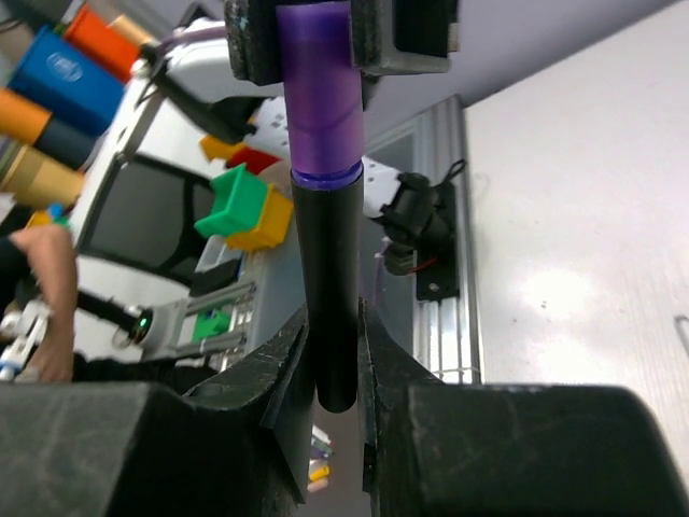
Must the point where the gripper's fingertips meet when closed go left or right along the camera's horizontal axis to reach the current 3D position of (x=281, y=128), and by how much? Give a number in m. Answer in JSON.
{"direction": "left", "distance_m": 0.077}

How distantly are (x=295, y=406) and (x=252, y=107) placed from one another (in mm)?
454

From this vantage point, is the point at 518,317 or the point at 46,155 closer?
the point at 518,317

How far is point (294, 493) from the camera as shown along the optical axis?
0.09 meters

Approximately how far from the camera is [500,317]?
21.67 inches

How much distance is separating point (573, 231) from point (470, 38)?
36.7cm

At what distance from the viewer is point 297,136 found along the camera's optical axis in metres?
0.09

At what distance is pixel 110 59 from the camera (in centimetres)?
255.5

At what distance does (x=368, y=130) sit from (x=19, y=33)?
8.217 ft

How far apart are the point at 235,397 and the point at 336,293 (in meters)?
0.04

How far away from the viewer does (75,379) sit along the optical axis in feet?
2.88

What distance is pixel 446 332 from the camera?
1.937 ft

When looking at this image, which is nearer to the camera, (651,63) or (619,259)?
(619,259)

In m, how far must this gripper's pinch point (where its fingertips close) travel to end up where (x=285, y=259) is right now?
0.79

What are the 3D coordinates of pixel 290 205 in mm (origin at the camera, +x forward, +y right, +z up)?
(981, -145, 118)

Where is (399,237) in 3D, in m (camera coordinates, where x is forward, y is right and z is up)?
(0.575, 0.064, 0.026)

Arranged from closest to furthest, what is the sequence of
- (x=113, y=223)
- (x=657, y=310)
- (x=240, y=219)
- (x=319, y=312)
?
(x=319, y=312) < (x=657, y=310) < (x=240, y=219) < (x=113, y=223)

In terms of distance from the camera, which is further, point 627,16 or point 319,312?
point 627,16

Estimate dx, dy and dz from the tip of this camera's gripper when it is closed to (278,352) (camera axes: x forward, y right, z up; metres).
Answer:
(-0.054, -0.011, -0.003)

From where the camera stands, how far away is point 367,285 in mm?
725

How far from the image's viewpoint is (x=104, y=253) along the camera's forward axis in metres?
1.36

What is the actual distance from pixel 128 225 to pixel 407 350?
119.9cm

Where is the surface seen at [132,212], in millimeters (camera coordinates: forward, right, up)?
(1457, -762, 151)

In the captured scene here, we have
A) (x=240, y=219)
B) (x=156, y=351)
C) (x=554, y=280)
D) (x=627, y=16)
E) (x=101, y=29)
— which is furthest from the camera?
(x=101, y=29)

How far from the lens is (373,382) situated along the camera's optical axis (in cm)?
7.9

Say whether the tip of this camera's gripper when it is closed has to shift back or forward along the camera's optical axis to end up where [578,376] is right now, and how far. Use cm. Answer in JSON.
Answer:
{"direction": "forward", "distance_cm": 31.1}

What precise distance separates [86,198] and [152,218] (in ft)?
3.46
